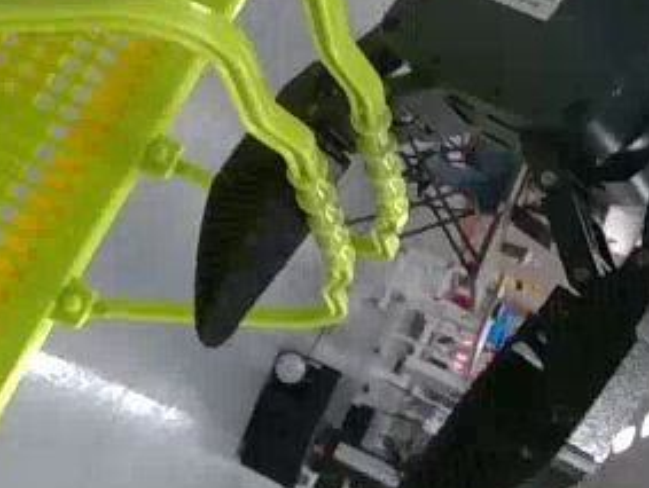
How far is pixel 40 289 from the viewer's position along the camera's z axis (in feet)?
1.411

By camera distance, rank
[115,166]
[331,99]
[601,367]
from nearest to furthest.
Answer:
[601,367] → [331,99] → [115,166]

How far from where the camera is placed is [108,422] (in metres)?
2.920

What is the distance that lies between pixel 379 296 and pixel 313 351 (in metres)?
1.287

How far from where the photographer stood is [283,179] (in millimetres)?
285

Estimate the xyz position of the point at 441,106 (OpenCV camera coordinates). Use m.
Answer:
(0.035, -0.042, 0.272)

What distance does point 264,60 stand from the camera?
9.935ft

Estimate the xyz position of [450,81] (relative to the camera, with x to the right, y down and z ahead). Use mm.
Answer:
(35, -45, 247)

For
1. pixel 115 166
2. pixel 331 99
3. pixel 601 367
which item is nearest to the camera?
pixel 601 367

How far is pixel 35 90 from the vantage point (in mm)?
463

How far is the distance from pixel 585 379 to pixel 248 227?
0.386 ft

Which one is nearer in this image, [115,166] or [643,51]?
[643,51]

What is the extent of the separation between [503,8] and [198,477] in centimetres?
397.5

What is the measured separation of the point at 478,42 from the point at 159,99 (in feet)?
0.810

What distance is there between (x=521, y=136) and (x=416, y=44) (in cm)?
4.1

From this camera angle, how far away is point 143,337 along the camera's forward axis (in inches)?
114.12

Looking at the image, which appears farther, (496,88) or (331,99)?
(331,99)

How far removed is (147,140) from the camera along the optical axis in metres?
0.450

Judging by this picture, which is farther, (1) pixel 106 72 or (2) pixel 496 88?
(1) pixel 106 72

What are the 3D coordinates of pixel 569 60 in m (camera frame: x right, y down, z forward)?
(0.063, -0.047, 0.231)

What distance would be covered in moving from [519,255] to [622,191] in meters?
4.859

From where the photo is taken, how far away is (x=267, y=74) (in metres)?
3.092

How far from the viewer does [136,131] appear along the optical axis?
452mm
